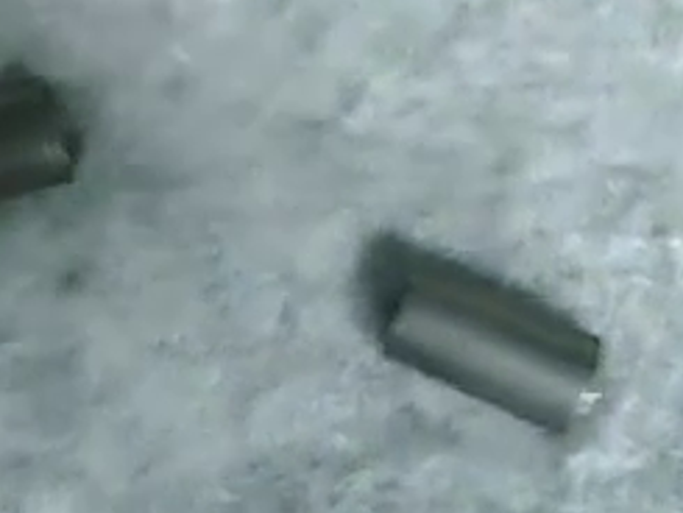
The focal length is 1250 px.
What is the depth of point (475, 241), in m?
0.21
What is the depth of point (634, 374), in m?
0.21
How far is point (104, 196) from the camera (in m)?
0.21
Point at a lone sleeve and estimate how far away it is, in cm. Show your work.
Location: (489, 335)
Edge pixels: (358, 278), (589, 383)
Span in pixels = sqrt((589 - 358)^2 + (383 - 278)^2) = 254 px
Actual span: about 4.3 cm
Depth = focal length * actual span / span in pixels = 1250 * 4.3 / 254 = 21.2 cm
